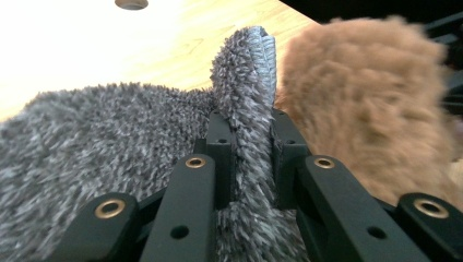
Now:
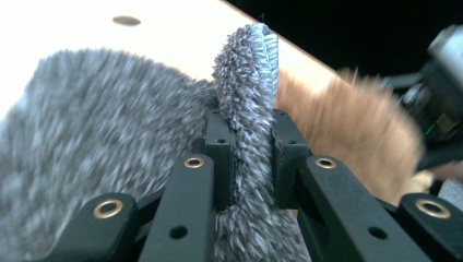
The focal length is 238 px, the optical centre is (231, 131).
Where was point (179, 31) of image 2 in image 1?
[189, 12]
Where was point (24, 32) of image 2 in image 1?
[24, 22]
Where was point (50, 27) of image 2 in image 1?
[51, 16]
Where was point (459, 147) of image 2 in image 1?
out of view
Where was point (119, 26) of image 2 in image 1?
[124, 10]
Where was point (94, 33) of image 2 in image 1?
[97, 19]
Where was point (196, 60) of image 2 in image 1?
[208, 44]
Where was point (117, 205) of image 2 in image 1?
on the gripper
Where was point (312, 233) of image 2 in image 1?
on the gripper
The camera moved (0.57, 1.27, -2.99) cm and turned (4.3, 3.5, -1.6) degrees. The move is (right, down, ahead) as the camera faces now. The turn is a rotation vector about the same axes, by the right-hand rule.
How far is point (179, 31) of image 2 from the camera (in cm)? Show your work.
Match in image 1: (189, 12)
Lens distortion: small
Without the rotation = (189, 12) rotated by (-4.3, -3.5, 1.6) degrees = (179, 31)
Disparity in x = 179 - 179 = 0 px, too small to triangulate
Estimated depth: about 42.5 cm
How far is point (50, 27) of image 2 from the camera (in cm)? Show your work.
Match in image 1: (51, 16)
Lens distortion: small
Without the rotation = (51, 16) rotated by (-4.3, -3.5, 1.6) degrees = (37, 27)
Disparity in x = 37 - 50 = -13 px
Pixels from centre = 37 - 231 = -194 px
Depth = (focal length * move right - pixels from centre * move ahead) / disparity = (238 * 0.57 - (-194) * (-2.99)) / (-13) = (135.66 - 580.06) / (-13) = -444.4 / (-13) = 34.2 cm
